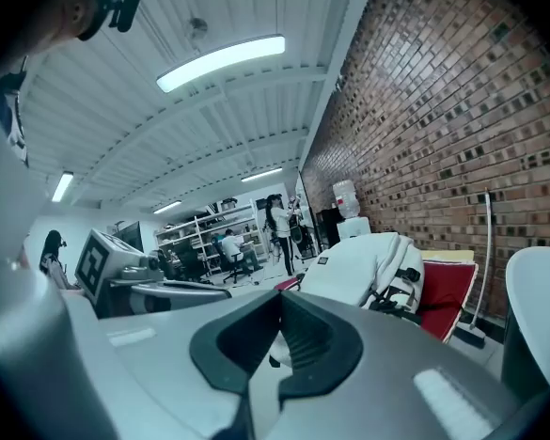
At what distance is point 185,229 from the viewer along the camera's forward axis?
410.0cm

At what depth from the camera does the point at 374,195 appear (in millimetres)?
1306

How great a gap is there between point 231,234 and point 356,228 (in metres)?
3.051

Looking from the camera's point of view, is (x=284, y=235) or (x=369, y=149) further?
(x=284, y=235)

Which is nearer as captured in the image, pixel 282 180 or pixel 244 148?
pixel 244 148

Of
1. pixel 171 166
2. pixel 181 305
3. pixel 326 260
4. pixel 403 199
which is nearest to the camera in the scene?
pixel 181 305

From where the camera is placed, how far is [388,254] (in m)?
0.297

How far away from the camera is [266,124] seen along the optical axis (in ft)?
7.833

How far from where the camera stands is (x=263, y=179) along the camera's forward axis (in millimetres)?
4182

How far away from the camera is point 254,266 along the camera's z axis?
351.7cm

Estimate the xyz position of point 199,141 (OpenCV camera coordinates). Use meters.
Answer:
(-1.408, -1.455, 2.289)

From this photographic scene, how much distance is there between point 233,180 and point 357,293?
427.9 cm

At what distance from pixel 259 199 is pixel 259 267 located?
2039 millimetres

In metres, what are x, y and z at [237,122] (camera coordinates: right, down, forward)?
(-0.648, -1.642, 2.098)

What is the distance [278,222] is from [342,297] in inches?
90.62

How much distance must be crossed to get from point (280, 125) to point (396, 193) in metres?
2.429

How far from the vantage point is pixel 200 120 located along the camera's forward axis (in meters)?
1.835

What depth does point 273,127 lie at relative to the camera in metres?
2.518

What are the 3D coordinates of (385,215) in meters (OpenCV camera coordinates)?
(1.121, -0.045, 1.206)

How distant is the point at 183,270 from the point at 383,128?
429.8 centimetres

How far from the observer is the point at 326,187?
8.625 feet

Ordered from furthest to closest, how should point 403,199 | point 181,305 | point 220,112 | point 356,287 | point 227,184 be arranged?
point 227,184
point 220,112
point 403,199
point 356,287
point 181,305

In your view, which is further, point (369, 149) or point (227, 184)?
point (227, 184)
